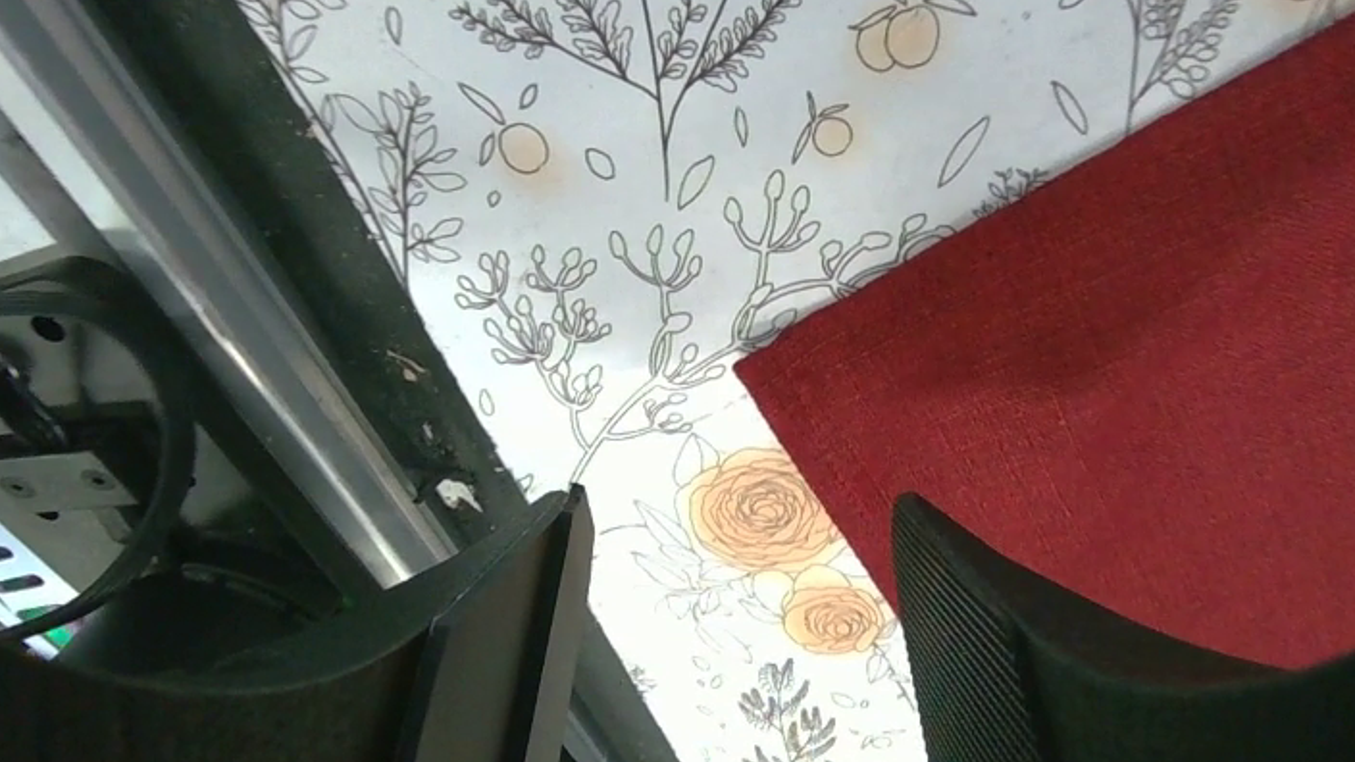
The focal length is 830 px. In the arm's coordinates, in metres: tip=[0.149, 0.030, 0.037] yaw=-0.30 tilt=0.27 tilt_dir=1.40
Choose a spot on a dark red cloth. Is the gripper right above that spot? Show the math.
Dark red cloth: pixel (1203, 376)
Going straight down, the gripper lands at: (742, 397)
Gap right in the image ≈ 0.094 m
Gap up in the image ≈ 0.008 m
Image right, in the arm's axes = (cos(yaw), sin(yaw)) = (cos(-0.30), sin(-0.30)) = (0.955, -0.296)
Image up, in the arm's axes = (-sin(yaw), cos(yaw)) = (0.296, 0.955)
Move = gap right * image right + gap up * image up = 0.094 * (0.955, -0.296) + 0.008 * (0.296, 0.955) = (0.092, -0.020) m
Goal = tip + move = (0.149, 0.030) + (0.092, -0.020) = (0.241, 0.010) m
Length of the move = sqrt(0.092^2 + (-0.020)^2) = 0.094 m
Lined up (within 0.02 m)? 0.094 >= 0.02, so no
